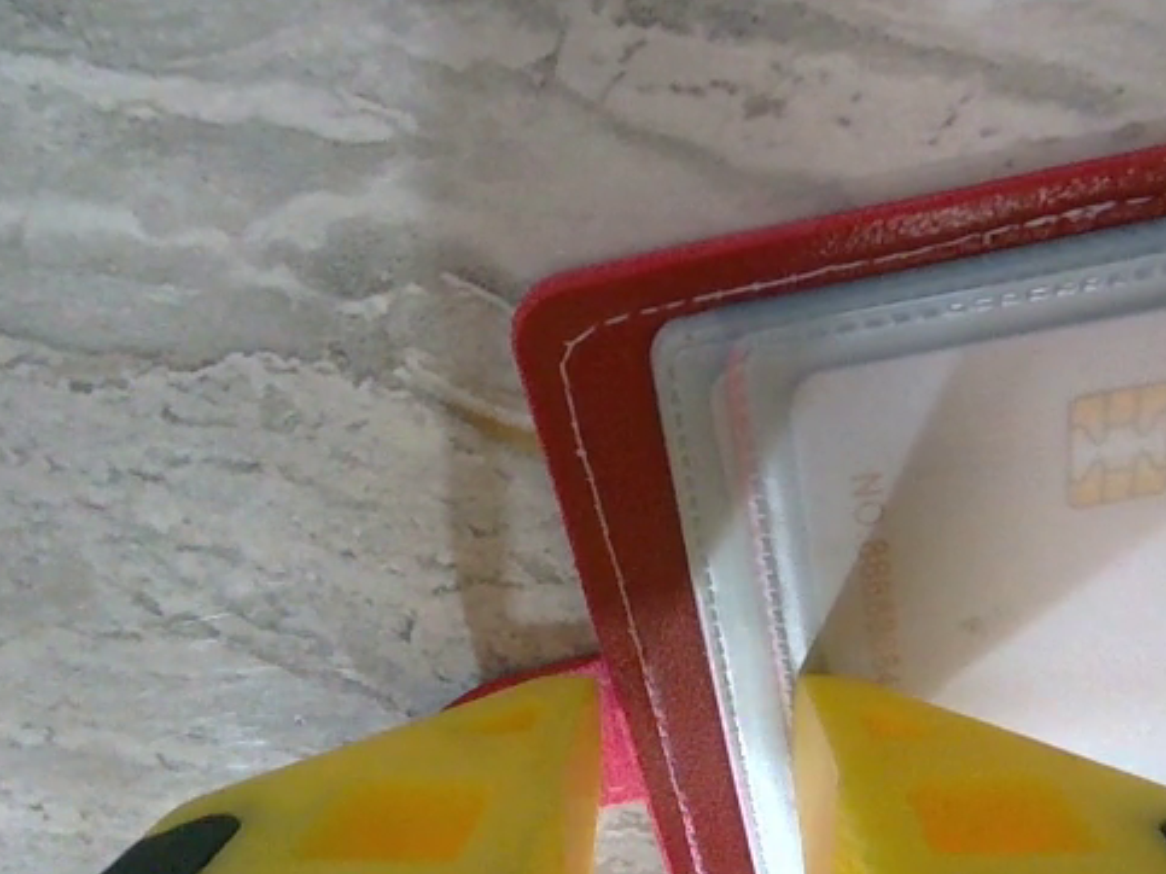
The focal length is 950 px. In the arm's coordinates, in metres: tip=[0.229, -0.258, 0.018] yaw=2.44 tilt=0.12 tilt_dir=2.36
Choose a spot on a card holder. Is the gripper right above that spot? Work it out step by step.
Card holder: at (1065, 488)
Spot straight below the gripper: (693, 711)
Offset right in the image ≈ 0.032 m
Offset up in the image ≈ 0.026 m
Image right, in the arm's axes = (cos(yaw), sin(yaw)) = (cos(2.44), sin(2.44)) = (-0.764, 0.645)
Image up, in the arm's axes = (-sin(yaw), cos(yaw)) = (-0.645, -0.764)
Move = offset right × image right + offset up × image up = 0.032 × (-0.764, 0.645) + 0.026 × (-0.645, -0.764) = (-0.041, 0.001) m
New position = tip + move = (0.229, -0.258) + (-0.041, 0.001) = (0.188, -0.257) m
Distance to move = √((-0.041)² + 0.001²) = 0.041 m
Lined up (within 0.02 m)? 0.041 ≥ 0.02, so no
